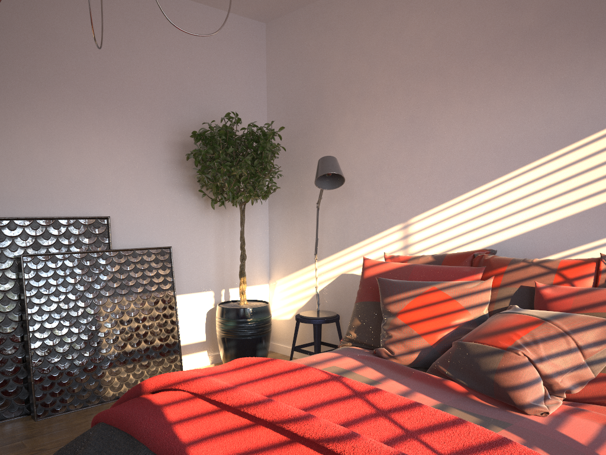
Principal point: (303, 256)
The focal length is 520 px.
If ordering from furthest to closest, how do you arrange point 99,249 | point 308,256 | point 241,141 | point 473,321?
point 308,256
point 241,141
point 99,249
point 473,321

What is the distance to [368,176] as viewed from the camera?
3.85 metres

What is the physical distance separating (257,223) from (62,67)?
1930mm

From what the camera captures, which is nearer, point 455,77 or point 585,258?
point 585,258

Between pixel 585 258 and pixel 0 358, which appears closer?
pixel 585 258

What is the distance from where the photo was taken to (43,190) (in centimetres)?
343

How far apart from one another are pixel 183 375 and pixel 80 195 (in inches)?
82.5

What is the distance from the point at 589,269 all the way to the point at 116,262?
9.46 feet

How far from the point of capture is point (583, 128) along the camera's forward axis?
2.77 meters

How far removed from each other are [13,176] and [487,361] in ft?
9.80

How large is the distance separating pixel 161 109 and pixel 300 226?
1.43 m

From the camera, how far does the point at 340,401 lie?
181 centimetres

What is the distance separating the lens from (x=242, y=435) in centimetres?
169

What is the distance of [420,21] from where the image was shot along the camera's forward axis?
3.45 m

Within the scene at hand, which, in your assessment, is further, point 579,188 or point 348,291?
point 348,291

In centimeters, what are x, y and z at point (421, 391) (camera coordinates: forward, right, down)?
(212, 48, 55)

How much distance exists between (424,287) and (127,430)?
5.29 ft

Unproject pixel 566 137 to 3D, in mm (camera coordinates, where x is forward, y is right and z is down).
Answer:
(2829, 1424, -643)

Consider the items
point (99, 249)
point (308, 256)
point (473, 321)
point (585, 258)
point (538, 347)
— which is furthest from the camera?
point (308, 256)

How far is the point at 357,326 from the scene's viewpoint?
2.98m

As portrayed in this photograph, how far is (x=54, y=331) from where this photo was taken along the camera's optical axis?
3312mm

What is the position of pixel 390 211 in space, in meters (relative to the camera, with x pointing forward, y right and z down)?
(3.73, 0.62, -0.32)

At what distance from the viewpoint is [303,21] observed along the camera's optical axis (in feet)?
13.9
